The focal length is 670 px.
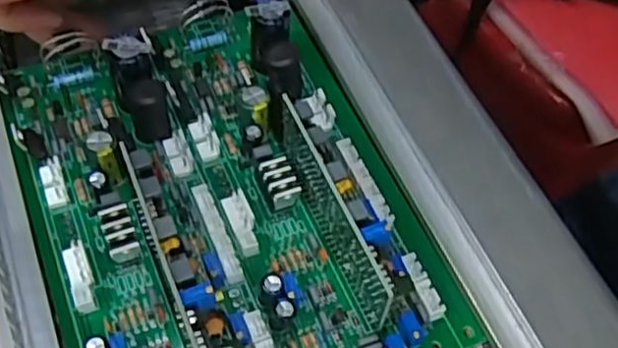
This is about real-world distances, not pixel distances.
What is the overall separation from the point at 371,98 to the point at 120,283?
0.413 ft

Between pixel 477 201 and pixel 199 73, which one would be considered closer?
pixel 477 201

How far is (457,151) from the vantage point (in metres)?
0.263

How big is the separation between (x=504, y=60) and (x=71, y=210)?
0.594 metres

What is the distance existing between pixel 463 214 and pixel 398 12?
0.103 m

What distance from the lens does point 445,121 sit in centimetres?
27.1

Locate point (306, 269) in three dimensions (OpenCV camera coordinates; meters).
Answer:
(-0.001, 0.035, 0.240)

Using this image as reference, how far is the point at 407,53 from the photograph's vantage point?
289 mm

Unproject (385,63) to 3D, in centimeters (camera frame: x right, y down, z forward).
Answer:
(3.2, -4.6, 28.6)

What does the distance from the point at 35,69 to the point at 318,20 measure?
12.5 centimetres

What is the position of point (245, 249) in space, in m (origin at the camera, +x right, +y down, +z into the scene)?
(-0.024, 0.028, 0.243)

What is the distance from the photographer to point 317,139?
0.767 feet

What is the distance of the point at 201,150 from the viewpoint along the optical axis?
26.5 cm

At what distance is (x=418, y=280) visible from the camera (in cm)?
23.7

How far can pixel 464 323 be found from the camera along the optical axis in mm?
235

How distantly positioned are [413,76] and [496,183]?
0.060 meters

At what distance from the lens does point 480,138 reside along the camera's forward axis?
10.43 inches

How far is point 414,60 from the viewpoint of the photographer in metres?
0.287

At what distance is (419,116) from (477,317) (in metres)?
0.084
